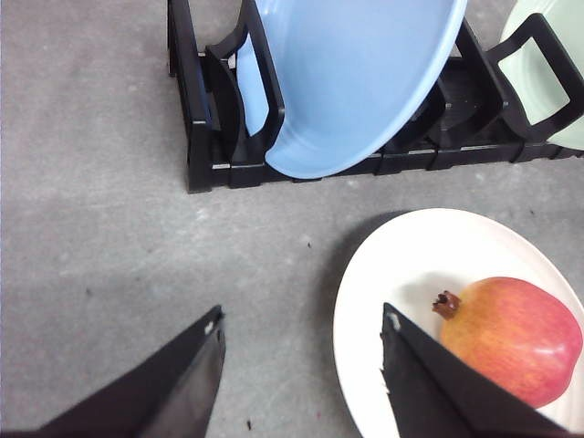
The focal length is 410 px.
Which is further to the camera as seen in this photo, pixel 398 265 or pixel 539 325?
pixel 398 265

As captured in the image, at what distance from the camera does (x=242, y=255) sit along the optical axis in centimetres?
29.1

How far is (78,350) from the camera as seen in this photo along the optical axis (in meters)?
0.239

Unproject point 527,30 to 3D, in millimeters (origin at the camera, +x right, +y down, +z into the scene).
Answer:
(209, -175, 388)

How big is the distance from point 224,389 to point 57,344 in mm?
99

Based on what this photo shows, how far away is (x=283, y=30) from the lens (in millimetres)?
321

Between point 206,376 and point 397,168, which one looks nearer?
point 206,376

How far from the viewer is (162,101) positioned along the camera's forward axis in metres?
0.327

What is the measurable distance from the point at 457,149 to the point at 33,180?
32.1 centimetres

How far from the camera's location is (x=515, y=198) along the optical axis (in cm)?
38.3

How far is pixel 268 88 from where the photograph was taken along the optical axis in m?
0.268

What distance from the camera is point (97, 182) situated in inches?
11.19

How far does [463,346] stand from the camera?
9.92 inches

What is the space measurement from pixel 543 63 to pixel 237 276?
343mm

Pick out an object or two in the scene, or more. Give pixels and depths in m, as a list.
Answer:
- white plate [401,265]: 0.314 m

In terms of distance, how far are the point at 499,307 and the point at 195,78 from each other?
0.225 m

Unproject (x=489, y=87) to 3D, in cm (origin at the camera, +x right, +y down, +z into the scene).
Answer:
(14.3, -10.2, 32.2)

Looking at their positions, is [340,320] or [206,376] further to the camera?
[340,320]
